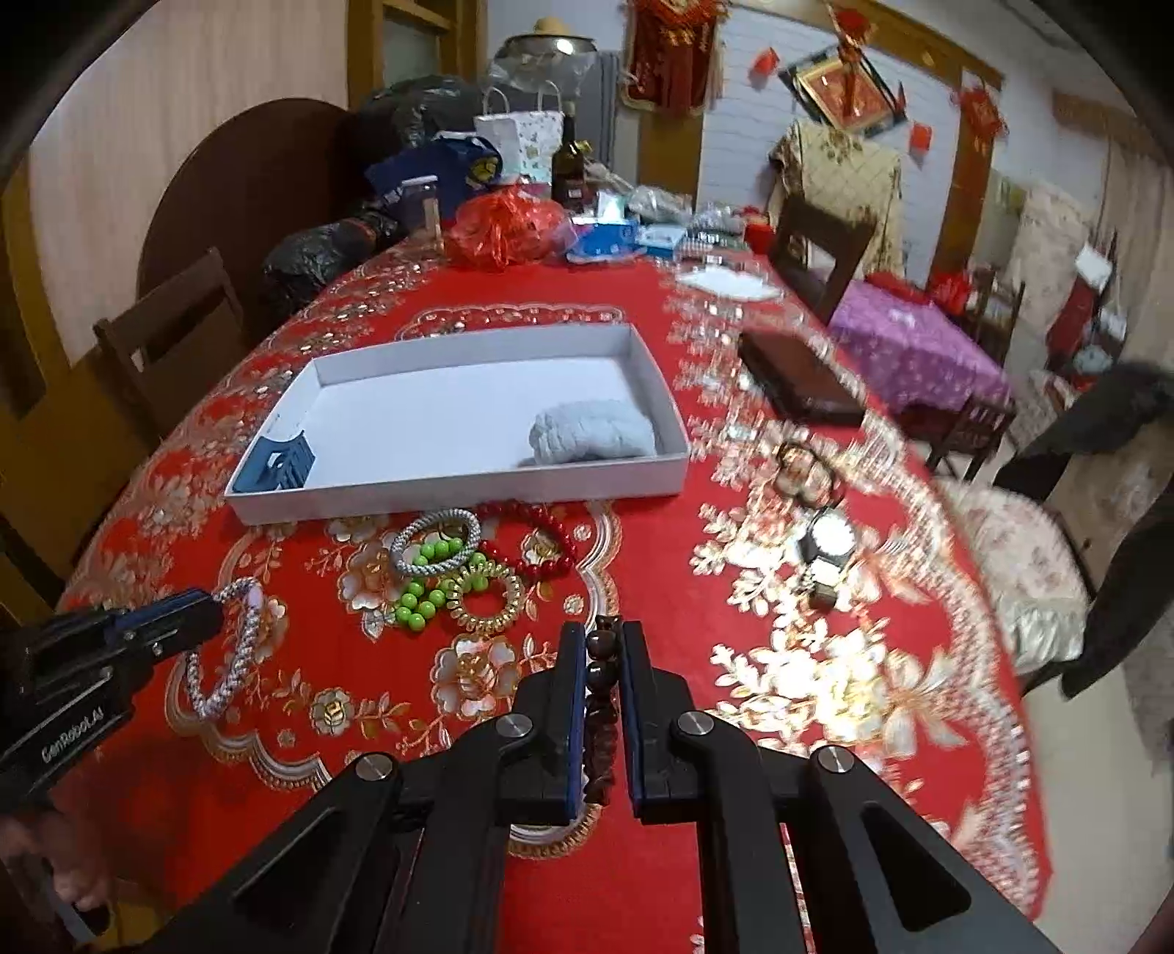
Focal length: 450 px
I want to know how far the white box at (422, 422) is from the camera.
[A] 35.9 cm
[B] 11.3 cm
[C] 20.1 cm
[A]

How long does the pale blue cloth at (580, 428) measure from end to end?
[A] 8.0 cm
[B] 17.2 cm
[A]

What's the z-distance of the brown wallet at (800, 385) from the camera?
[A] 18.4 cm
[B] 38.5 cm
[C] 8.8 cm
[B]

